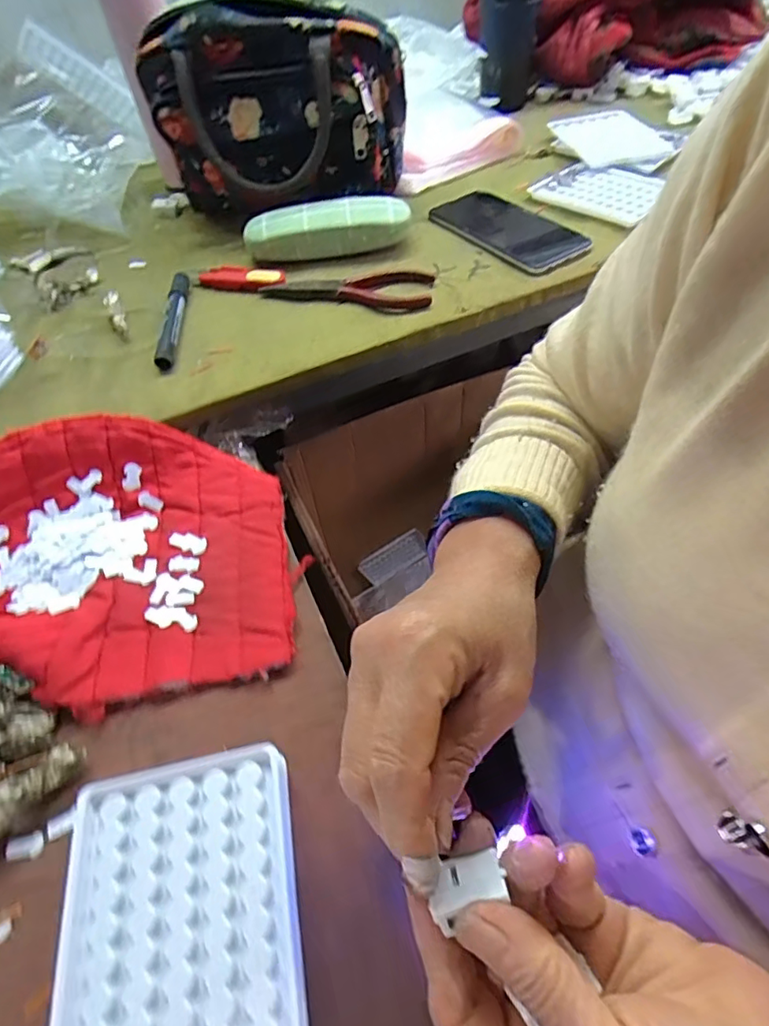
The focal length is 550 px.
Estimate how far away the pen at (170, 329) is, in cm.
47.6
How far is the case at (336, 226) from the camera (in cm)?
52.6
